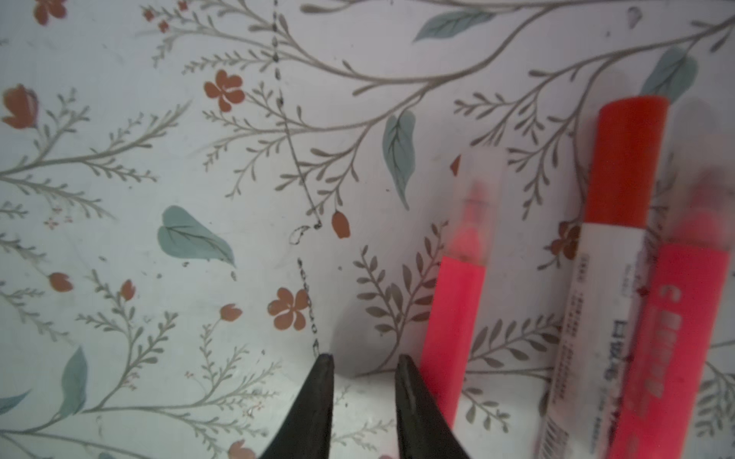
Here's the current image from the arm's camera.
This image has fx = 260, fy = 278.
Q1. Depth estimate for the bright pink pen at column 453, row 318, please. Write numbers in words.
A1. eight centimetres

Q2. How far is the red-and-white pen at column 609, row 278 from where the picture was taken? Write numbers in words.
A2. eight centimetres

Q3. Depth estimate for the spot at pixel column 217, row 236, please. Write numbers in words.
A3. ten centimetres

Q4. Any idea how far the red-and-white pen at column 609, row 278 is from the spot at pixel column 271, row 93? Write numbers in words.
A4. thirteen centimetres

Q5. At what distance from the camera does the spot at pixel column 528, row 395 appear? Write numbers in words.
A5. ten centimetres

Q6. Distance from the spot at pixel column 408, row 373 to the bright pink pen at column 453, row 318? Write numbers in words.
A6. two centimetres

Q7. Please determine how far apart the spot at pixel column 464, row 158 and the spot at pixel column 528, row 395 are. Write numbers in words.
A7. nine centimetres

